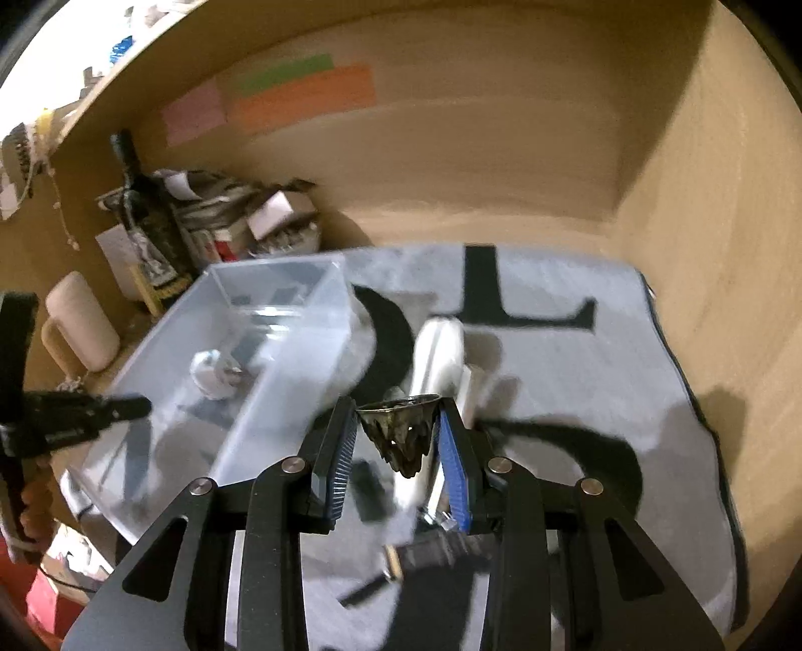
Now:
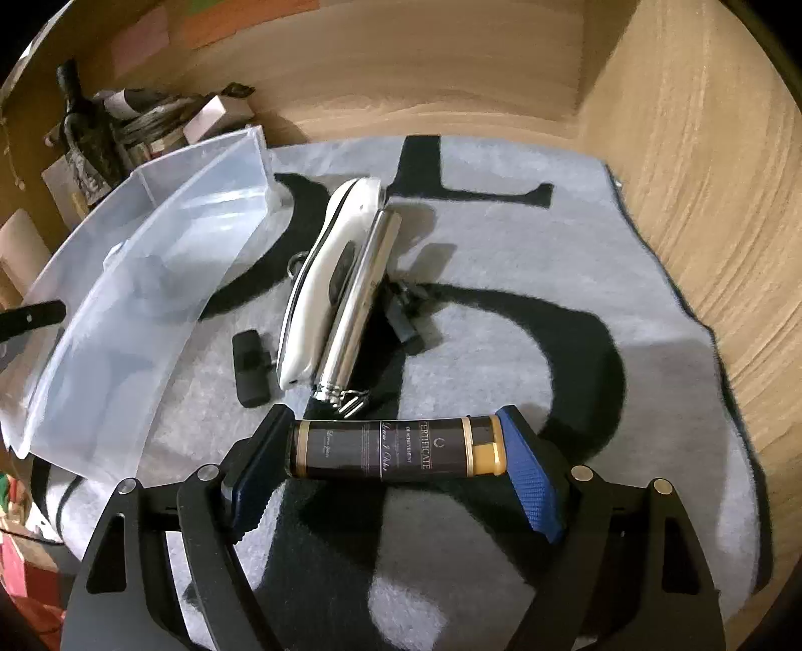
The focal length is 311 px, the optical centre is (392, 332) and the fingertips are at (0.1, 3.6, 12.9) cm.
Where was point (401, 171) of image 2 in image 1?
[466, 293]
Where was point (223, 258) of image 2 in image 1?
[314, 378]
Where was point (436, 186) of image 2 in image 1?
[498, 312]
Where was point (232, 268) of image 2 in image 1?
[327, 391]
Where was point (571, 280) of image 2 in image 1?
[609, 406]
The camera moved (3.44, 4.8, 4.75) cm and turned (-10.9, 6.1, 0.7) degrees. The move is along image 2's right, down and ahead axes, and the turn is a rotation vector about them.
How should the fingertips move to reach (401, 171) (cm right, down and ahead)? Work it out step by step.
In image 1: (466, 293)
Lens distortion: too large to triangulate
Depth ≈ 26.4 cm
Right of the camera ≈ 0.9 cm
Down from the camera ≈ -15.2 cm
Offset = (right, down, depth) - fingertips = (0.9, -15.2, 26.4) - (0.1, 3.6, 12.9) = (0.8, -18.8, 13.5) cm
Between the fingers? no
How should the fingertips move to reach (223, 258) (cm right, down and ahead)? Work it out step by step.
In image 1: (314, 378)
Lens distortion: too large to triangulate
Depth ≈ 19.2 cm
Right of the camera ≈ -11.9 cm
Down from the camera ≈ -5.2 cm
Offset = (right, down, depth) - fingertips = (-11.9, -5.2, 19.2) - (0.1, 3.6, 12.9) = (-12.0, -8.8, 6.3) cm
Between the fingers? no
